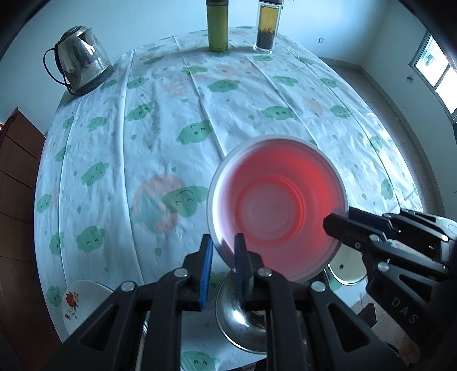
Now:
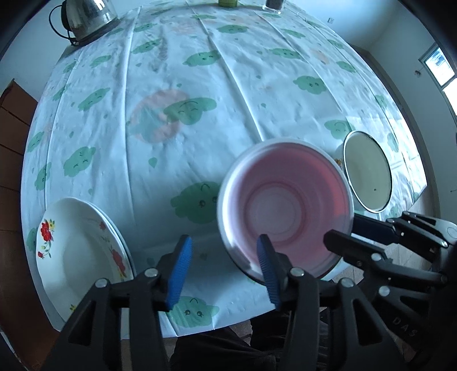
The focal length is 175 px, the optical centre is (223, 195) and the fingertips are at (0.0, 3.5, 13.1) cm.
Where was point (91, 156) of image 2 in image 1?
[102, 237]
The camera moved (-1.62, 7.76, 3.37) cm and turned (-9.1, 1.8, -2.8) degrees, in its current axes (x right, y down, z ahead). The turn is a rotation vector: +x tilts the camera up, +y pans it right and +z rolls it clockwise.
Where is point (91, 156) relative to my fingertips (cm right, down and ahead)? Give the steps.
Same point in image 1: (102, 237)
Lens distortion: too large to triangulate
Estimated depth ≈ 19.1 cm
Right of the camera ≈ -18.6 cm
Down from the camera ≈ -5.4 cm
From the fingertips = (right, down, depth) − fingertips = (-18.6, -5.4, 19.1) − (0.0, 3.5, 13.1) = (-18.6, -8.9, 6.0) cm
Is that point where the fingertips would close? no
